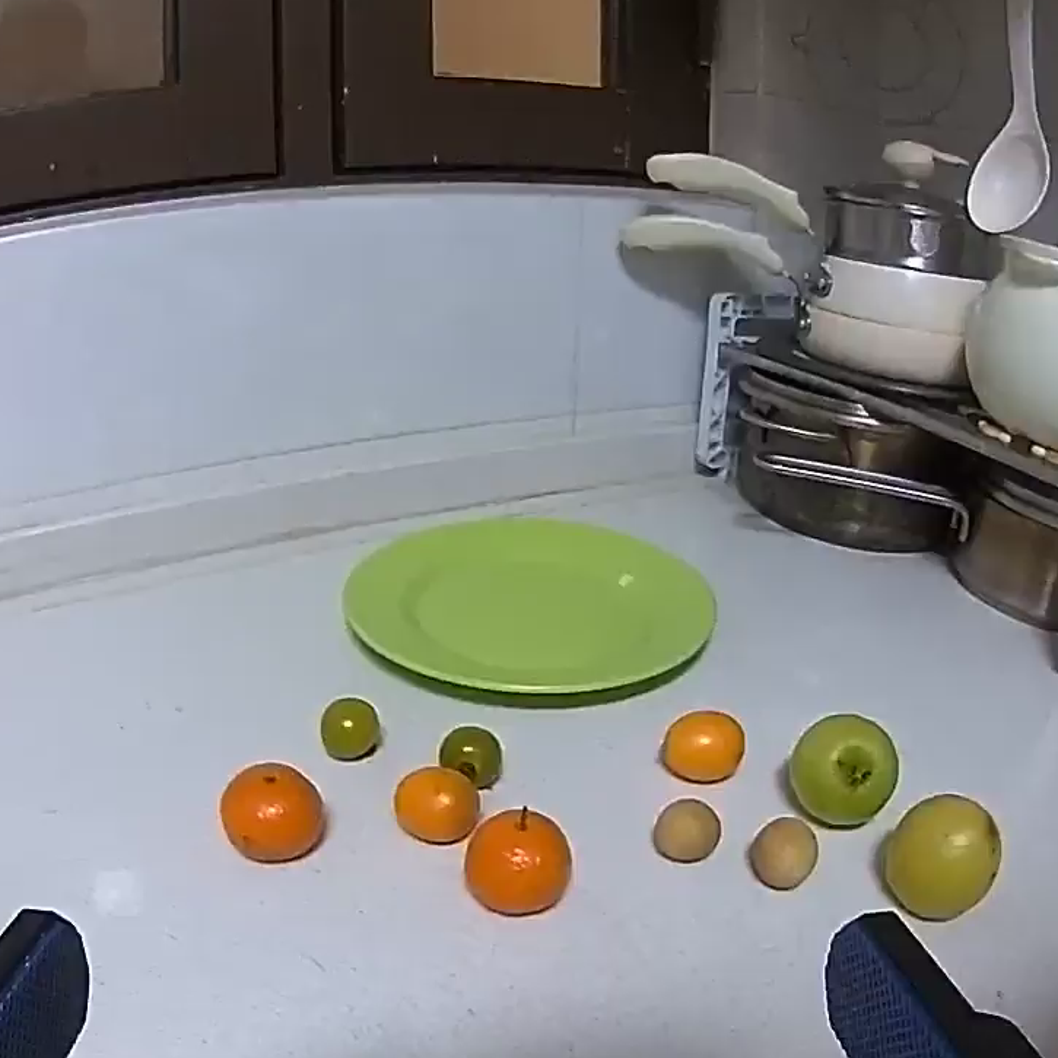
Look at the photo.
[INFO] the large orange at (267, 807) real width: 4 cm.
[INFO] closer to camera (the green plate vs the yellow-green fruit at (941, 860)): The yellow-green fruit.
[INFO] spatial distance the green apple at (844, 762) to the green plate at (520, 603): 25 cm.
